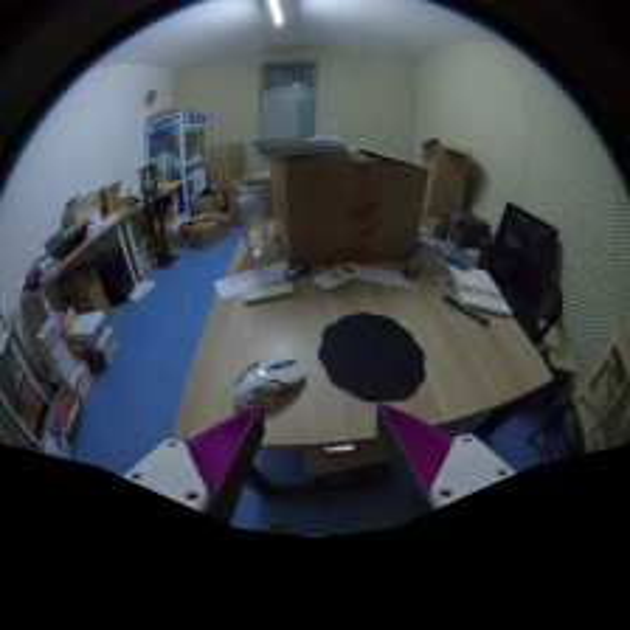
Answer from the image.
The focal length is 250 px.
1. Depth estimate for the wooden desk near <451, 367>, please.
41.2 centimetres
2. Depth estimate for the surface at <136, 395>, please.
106.6 centimetres
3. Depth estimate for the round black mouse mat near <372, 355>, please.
43.6 centimetres
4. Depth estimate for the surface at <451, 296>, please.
57.7 centimetres
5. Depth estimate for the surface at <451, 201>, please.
190.7 centimetres
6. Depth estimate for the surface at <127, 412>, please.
96.5 centimetres
